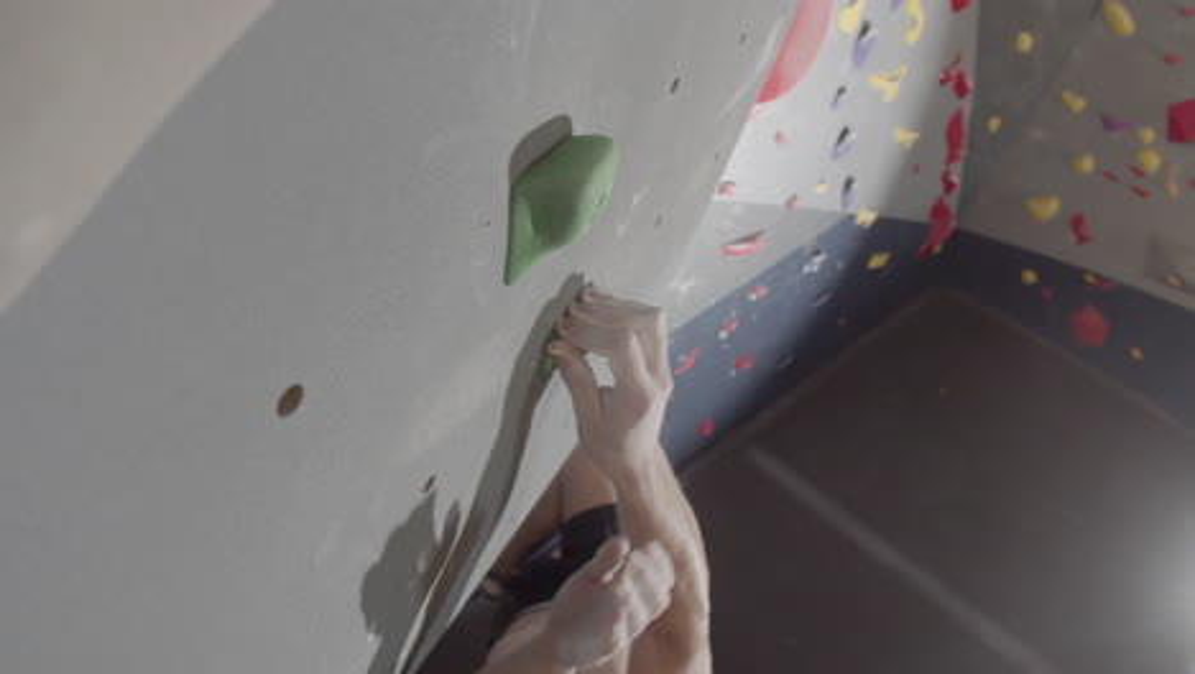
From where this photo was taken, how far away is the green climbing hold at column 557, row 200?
about 1.50 meters
